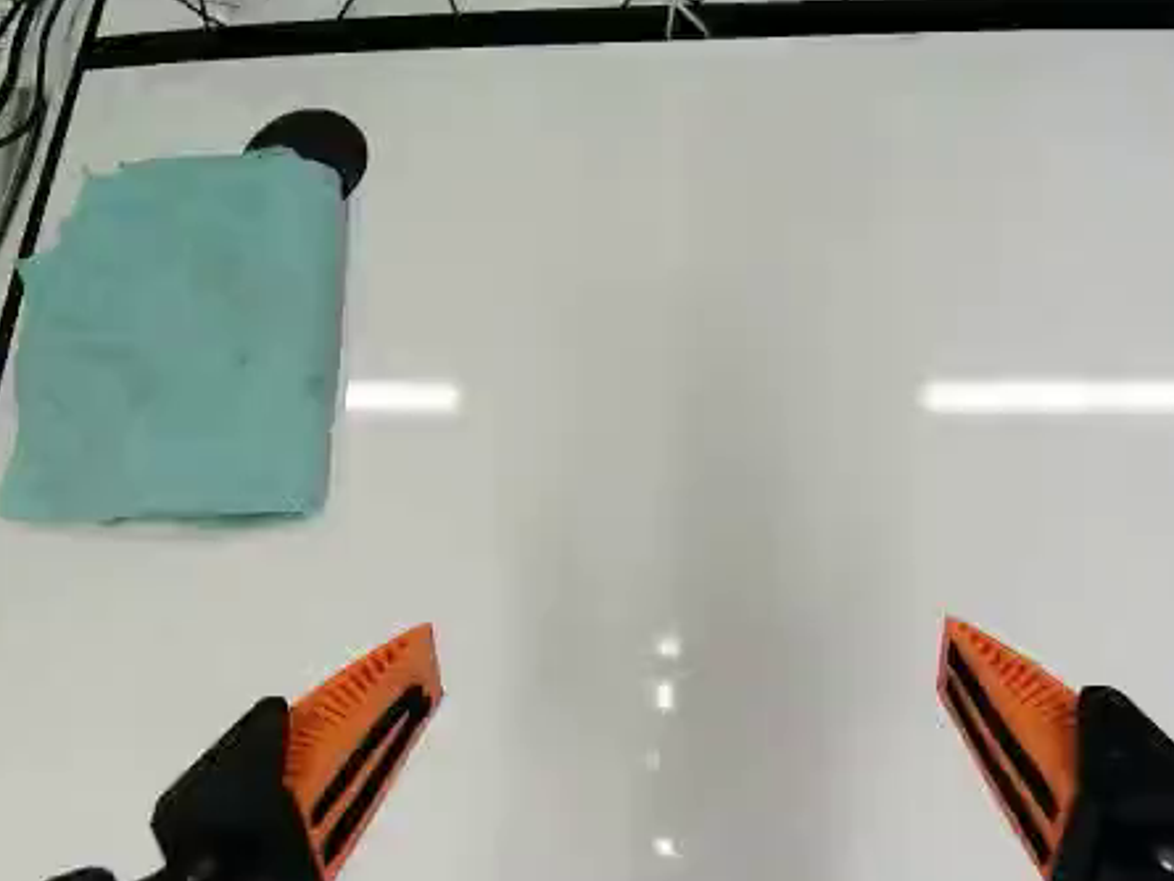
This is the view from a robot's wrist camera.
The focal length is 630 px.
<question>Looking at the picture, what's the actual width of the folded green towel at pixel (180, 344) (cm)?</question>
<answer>From the image, the width of the folded green towel at pixel (180, 344) is estimated at 20.7 centimeters.</answer>
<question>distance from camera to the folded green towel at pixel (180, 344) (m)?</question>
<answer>In this image, the depth of the folded green towel at pixel (180, 344) is roughly 0.386 meters.</answer>
